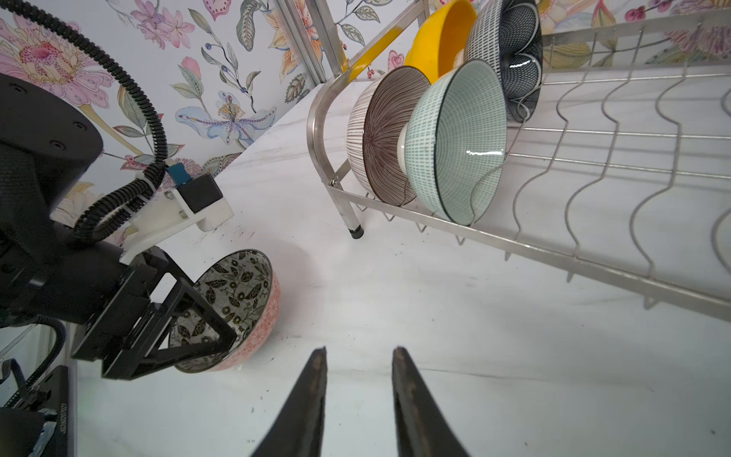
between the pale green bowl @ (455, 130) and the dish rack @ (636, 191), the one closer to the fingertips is the pale green bowl.
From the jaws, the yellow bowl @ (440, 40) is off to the right as seen in the photo.
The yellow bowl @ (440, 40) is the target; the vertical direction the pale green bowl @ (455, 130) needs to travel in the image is up.
